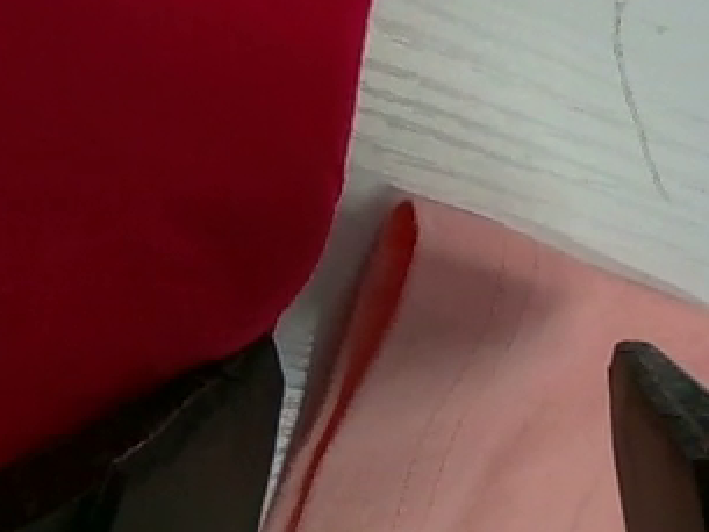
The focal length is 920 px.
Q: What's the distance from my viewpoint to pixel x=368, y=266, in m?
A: 0.155 metres
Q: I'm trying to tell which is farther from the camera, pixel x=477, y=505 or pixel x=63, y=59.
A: pixel x=477, y=505
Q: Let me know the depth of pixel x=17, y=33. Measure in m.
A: 0.113 metres
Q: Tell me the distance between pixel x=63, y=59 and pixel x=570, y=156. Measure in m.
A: 0.087 metres
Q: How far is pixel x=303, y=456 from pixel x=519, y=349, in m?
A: 0.044 metres
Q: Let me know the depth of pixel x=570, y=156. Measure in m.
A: 0.161 metres
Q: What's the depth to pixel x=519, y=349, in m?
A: 0.169 metres
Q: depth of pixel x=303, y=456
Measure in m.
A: 0.162 metres
